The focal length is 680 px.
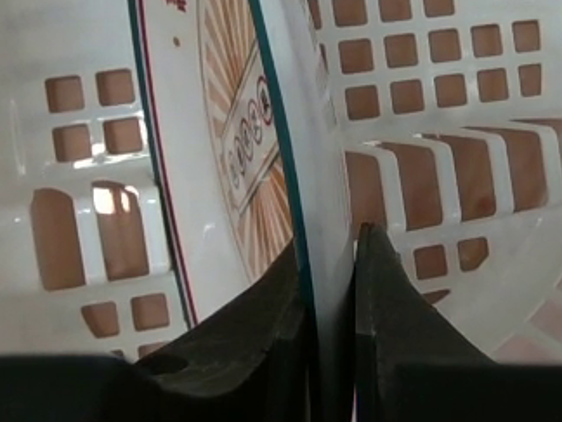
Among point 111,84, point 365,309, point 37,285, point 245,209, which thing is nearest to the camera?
point 365,309

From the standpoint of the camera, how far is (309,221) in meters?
0.103

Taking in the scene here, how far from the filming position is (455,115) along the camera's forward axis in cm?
31.7

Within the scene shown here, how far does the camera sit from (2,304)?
10.98 inches

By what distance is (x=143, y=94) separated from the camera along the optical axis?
268mm

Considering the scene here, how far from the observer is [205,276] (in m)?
0.252

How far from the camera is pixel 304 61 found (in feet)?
0.354

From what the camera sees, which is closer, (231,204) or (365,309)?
(365,309)

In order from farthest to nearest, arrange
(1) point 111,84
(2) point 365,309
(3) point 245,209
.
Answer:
(1) point 111,84 > (3) point 245,209 > (2) point 365,309

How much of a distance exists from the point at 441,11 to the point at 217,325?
261 millimetres

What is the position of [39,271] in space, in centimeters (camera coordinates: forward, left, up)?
(27.5, 9.1, -2.2)

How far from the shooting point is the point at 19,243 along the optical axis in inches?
10.67

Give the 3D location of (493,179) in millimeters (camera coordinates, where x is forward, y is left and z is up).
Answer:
(277, -89, 13)

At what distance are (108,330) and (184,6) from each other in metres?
0.159

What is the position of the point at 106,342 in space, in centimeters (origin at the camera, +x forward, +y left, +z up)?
(31.8, 7.6, -5.7)

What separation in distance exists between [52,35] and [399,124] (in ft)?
0.524

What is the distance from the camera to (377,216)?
0.906 ft

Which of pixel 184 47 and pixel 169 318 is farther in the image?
pixel 169 318

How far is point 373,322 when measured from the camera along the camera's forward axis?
9.1 centimetres

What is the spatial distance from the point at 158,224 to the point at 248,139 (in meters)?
0.085

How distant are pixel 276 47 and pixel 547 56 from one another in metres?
0.256

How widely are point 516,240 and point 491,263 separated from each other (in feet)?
0.053

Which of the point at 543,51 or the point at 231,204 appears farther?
the point at 543,51
